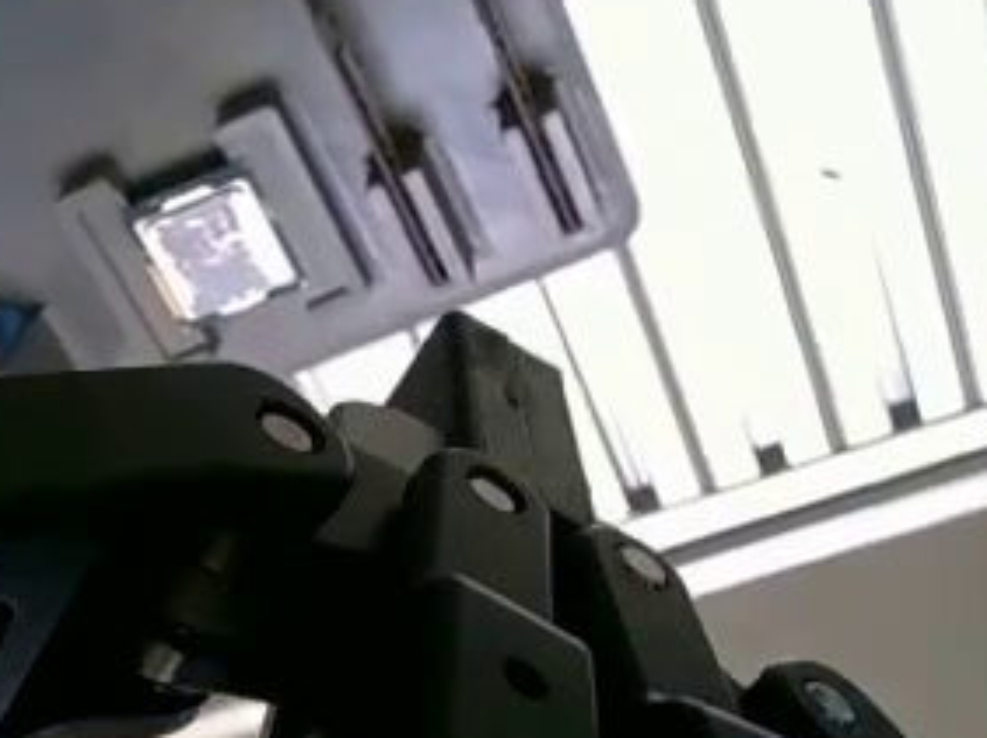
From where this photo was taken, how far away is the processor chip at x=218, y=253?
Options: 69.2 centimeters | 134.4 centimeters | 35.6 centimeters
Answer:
35.6 centimeters
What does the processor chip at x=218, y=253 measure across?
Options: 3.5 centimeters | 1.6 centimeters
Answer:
3.5 centimeters
